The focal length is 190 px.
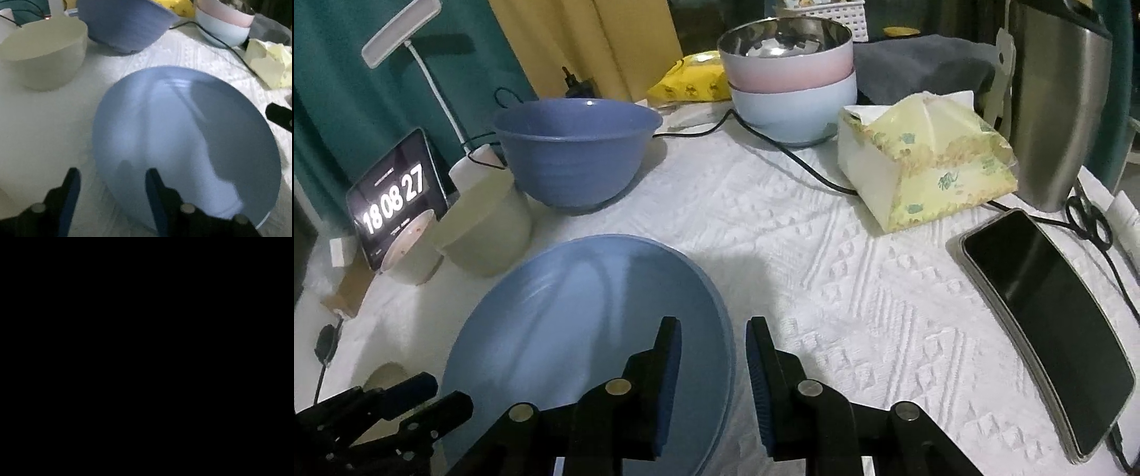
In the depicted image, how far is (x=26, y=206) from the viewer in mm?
125

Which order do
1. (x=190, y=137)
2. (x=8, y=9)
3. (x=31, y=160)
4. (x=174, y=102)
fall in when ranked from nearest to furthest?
(x=31, y=160), (x=190, y=137), (x=174, y=102), (x=8, y=9)

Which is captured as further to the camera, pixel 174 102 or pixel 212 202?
pixel 174 102

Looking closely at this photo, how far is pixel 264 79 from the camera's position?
28.0cm

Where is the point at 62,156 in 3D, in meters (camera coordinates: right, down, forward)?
(-0.079, 0.036, 0.164)

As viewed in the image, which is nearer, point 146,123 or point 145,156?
point 145,156

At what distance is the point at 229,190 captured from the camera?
0.518 ft

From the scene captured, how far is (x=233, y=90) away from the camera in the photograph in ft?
0.716

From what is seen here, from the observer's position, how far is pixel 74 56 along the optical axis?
0.639ft

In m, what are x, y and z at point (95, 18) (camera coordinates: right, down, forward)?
(-0.059, -0.130, 0.208)

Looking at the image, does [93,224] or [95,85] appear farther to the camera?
[95,85]

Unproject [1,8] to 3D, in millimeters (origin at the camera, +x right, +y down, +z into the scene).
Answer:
(-306, -260, 265)

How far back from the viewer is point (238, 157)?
182mm

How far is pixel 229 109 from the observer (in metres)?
0.217

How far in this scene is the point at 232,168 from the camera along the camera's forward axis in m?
0.173

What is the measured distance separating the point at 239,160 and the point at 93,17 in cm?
24.2

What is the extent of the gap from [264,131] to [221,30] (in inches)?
8.01

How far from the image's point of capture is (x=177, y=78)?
0.735ft

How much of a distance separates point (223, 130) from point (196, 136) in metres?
0.038

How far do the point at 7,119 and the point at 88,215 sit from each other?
151 millimetres

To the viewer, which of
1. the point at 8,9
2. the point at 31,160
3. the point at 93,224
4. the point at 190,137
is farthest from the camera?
the point at 8,9

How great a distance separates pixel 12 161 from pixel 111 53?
21.8cm
